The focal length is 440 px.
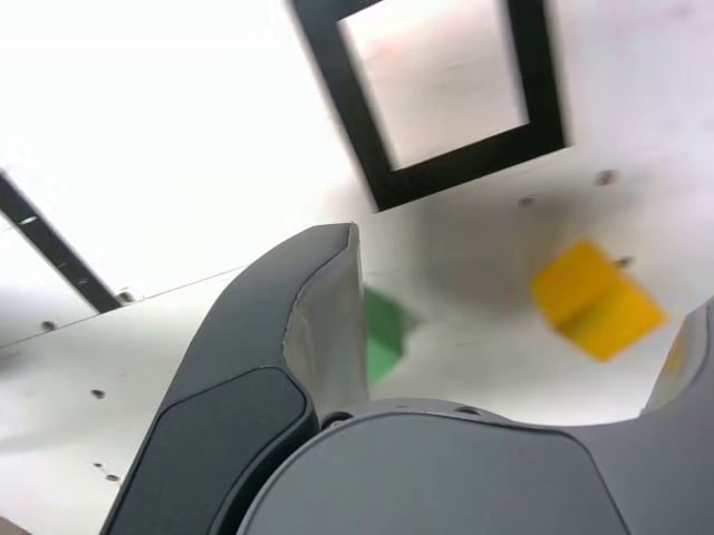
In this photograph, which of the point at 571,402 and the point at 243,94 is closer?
the point at 243,94

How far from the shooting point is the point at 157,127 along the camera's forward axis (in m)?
0.206

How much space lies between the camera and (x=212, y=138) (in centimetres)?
20.8

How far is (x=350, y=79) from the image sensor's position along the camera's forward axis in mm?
191

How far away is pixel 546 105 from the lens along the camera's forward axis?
19.4cm

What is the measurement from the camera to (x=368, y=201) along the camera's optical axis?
223 mm

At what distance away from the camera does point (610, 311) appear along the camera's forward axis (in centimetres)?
20.8

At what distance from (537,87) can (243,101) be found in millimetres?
131

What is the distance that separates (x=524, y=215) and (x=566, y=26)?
87mm

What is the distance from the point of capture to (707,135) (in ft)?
0.650

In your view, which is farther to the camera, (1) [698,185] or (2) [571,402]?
(2) [571,402]

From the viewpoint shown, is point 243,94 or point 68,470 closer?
point 243,94

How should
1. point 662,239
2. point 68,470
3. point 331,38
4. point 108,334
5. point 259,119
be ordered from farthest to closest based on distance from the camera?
point 68,470
point 108,334
point 662,239
point 259,119
point 331,38

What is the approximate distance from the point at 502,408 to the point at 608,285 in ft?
0.452

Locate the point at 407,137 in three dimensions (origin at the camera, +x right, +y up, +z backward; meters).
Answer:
(0.025, 0.061, -0.204)

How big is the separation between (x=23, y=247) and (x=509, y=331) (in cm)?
29.2

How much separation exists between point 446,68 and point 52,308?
271mm

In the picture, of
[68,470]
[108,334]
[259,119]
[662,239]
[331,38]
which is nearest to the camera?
[331,38]

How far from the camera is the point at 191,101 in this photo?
0.653 ft

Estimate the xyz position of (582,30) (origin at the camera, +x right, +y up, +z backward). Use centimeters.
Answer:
(9.4, 9.7, -17.7)

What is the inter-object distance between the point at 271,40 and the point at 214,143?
0.055 metres

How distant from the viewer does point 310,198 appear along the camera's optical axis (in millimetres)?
224

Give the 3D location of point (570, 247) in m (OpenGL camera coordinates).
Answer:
(0.117, 0.011, -0.234)
